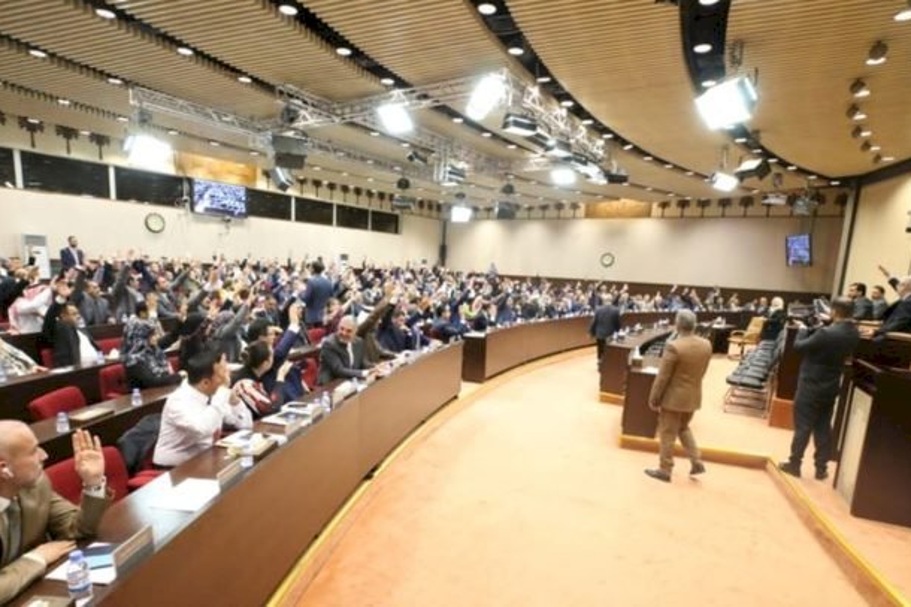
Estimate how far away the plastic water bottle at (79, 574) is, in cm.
135.5
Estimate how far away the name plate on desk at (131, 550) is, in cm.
152.7
